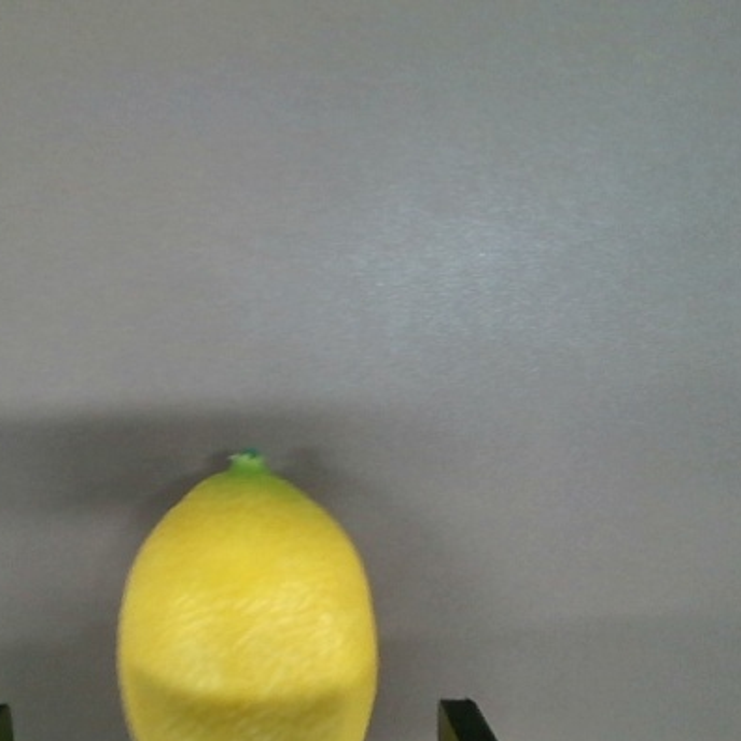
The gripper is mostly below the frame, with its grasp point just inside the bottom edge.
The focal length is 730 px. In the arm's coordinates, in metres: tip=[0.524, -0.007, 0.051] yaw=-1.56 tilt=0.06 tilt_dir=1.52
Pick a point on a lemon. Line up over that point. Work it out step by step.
Lemon: at (249, 644)
Spot straight below the gripper: (227, 713)
Offset right in the image ≈ 0.005 m
Offset up in the image ≈ 0.018 m
Image right, in the arm's axes = (cos(yaw), sin(yaw)) = (cos(-1.56), sin(-1.56)) = (0.011, -1.000)
Image up, in the arm's axes = (-sin(yaw), cos(yaw)) = (1.000, 0.011)
Move = offset right × image right + offset up × image up = 0.005 × (0.011, -1.000) + 0.018 × (1.000, 0.011) = (0.018, -0.005) m
Goal = tip + move = (0.524, -0.007) + (0.018, -0.005) = (0.542, -0.012) m
Distance to move = √(0.018² + (-0.005)²) = 0.019 m
Lined up to begin with (within 0.02 m)? 0.019 < 0.02, so yes
